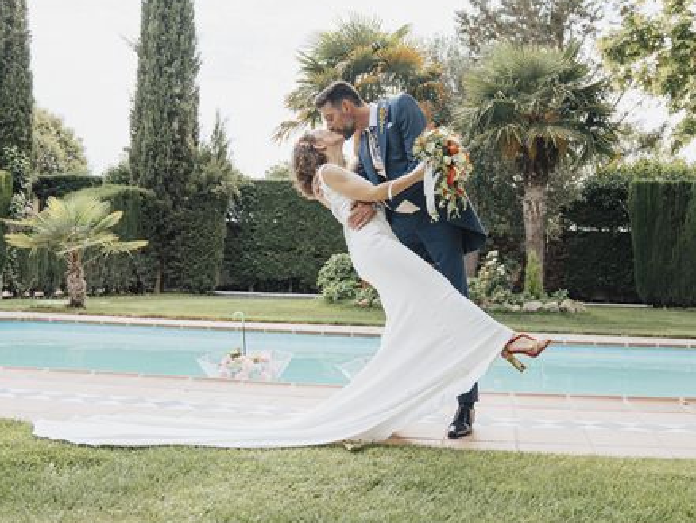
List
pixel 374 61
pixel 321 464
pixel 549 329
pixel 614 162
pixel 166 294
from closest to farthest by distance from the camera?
pixel 321 464, pixel 549 329, pixel 614 162, pixel 374 61, pixel 166 294

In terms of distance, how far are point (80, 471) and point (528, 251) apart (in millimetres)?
11248

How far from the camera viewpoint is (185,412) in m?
4.54

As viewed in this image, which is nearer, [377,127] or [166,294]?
[377,127]

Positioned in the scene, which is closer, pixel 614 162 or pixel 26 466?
pixel 26 466

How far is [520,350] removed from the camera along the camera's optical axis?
3388 mm

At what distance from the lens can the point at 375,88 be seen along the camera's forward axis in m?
14.7

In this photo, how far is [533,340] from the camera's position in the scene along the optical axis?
344 cm

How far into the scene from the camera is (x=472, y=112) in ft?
40.7

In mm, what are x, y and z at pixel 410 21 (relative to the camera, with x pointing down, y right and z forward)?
(-5071, 1337, 14586)

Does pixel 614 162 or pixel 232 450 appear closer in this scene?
pixel 232 450

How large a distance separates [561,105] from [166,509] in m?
11.1

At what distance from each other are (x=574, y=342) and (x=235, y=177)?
36.5 ft

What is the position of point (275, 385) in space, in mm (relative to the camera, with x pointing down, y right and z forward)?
(973, -562, 5495)

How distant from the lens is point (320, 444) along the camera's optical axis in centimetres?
355

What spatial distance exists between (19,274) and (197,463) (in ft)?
42.3

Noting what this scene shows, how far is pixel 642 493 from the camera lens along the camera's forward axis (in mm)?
2805

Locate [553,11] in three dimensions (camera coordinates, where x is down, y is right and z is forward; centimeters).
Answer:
(-852, 703, 2325)

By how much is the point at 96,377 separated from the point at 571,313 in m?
9.06

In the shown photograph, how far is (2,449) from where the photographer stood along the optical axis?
3.43 m

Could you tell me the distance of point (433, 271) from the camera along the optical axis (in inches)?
144

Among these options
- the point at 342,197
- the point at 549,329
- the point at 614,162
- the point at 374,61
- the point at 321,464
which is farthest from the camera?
the point at 374,61

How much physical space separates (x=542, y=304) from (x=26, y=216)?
1175 cm
